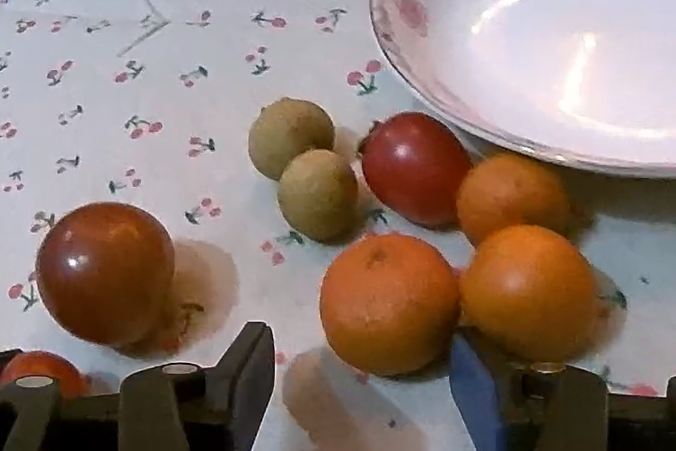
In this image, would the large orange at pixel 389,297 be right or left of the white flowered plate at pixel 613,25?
left

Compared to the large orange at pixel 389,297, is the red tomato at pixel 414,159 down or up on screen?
up

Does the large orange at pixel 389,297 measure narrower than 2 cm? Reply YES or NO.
NO

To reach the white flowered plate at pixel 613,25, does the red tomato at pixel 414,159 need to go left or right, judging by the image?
right

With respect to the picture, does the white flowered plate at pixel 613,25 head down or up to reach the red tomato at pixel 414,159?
down

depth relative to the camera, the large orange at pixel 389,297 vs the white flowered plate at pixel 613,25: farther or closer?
closer

